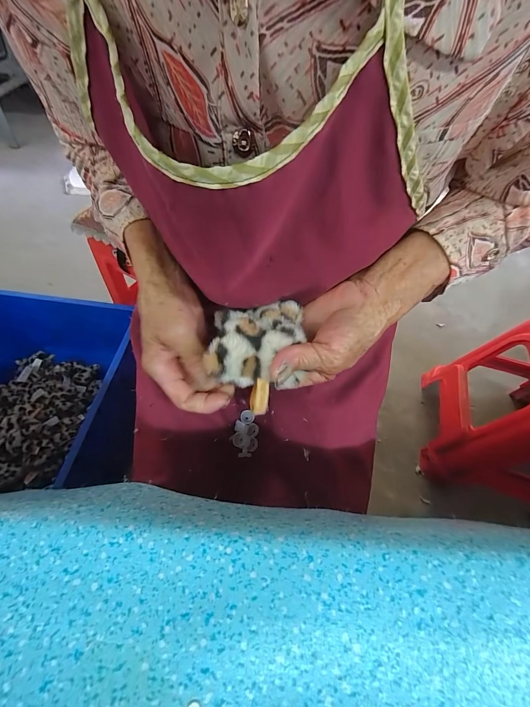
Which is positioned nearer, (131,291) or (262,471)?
(262,471)

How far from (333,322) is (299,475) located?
14.1 cm

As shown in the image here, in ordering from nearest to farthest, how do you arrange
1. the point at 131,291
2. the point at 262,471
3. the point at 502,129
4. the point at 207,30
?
the point at 207,30 < the point at 502,129 < the point at 262,471 < the point at 131,291

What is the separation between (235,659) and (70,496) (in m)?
0.10

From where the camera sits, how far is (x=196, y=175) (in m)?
0.12

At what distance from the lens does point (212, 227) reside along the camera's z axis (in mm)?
151

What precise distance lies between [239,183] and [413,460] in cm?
99.2

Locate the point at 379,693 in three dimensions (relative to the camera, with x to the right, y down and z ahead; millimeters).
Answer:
(41, 122, 99)

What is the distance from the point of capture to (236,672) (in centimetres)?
9.9

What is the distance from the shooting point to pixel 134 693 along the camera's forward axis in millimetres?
95

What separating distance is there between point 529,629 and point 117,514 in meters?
0.18

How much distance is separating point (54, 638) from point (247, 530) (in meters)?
0.08

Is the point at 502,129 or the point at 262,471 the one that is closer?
the point at 502,129

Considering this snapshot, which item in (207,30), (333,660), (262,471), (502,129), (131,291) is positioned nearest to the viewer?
(333,660)

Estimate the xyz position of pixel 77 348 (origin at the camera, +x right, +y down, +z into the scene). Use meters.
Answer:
(-0.665, -0.018, 0.975)

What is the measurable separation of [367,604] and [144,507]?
10.7 centimetres

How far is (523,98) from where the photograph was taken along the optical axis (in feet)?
0.52

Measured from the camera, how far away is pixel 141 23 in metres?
0.13

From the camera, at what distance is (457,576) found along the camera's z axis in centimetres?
11.7

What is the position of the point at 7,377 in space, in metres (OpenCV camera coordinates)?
(-0.813, 0.077, 0.869)

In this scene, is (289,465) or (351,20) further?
(289,465)

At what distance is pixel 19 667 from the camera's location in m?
0.10

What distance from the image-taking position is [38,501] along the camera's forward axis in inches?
5.33
